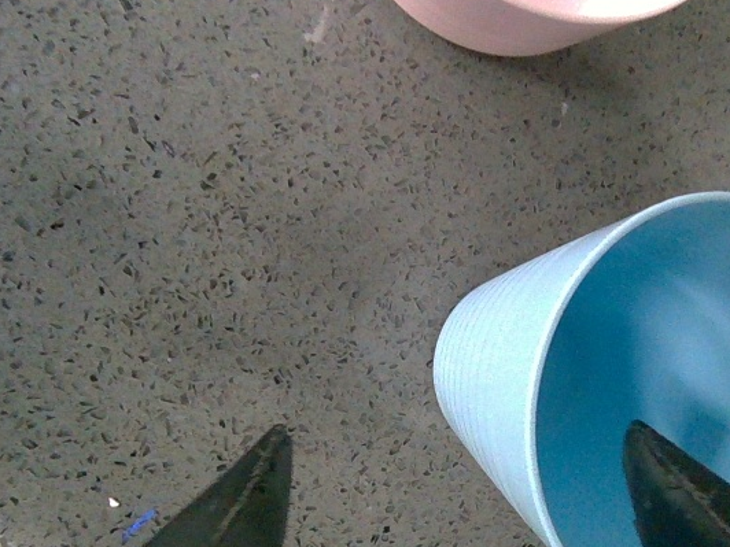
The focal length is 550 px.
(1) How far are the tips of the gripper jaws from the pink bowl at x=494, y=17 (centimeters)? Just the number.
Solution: 10.8
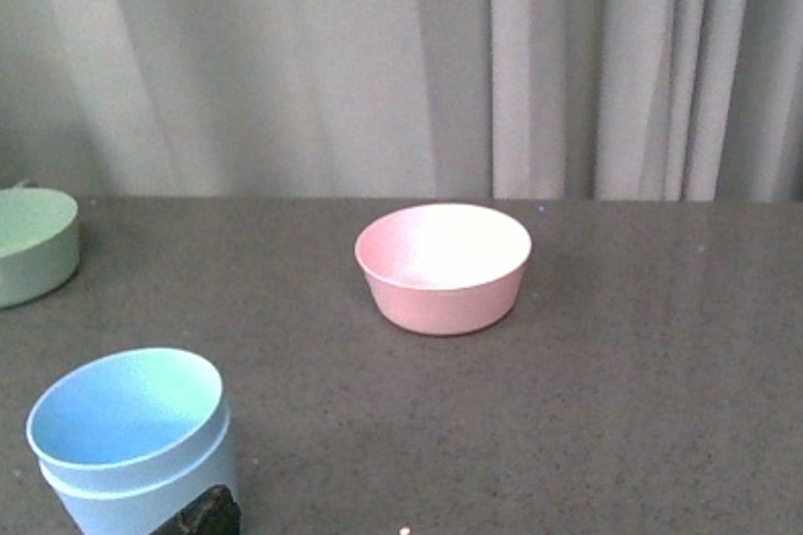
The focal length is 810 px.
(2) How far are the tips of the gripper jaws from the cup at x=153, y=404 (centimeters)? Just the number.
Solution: 32.8
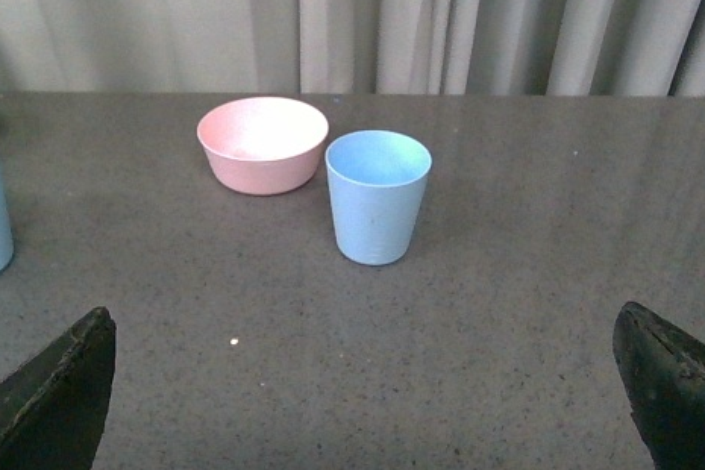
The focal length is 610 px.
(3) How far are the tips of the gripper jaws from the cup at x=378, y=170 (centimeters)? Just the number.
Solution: 39.1
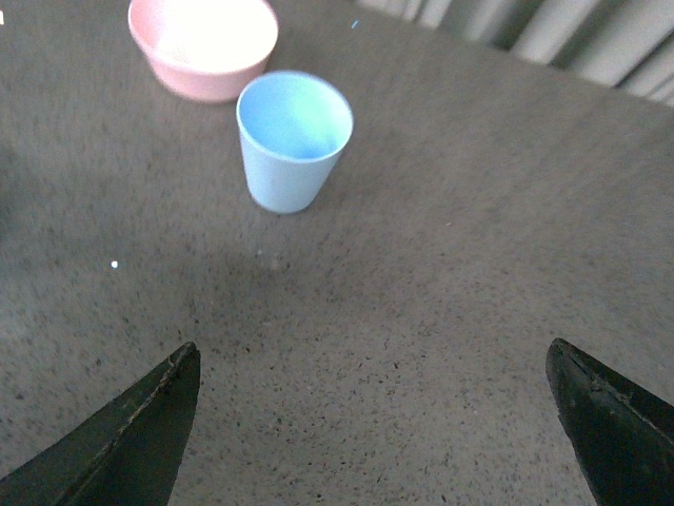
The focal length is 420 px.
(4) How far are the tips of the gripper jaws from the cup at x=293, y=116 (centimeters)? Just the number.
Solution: 25.1
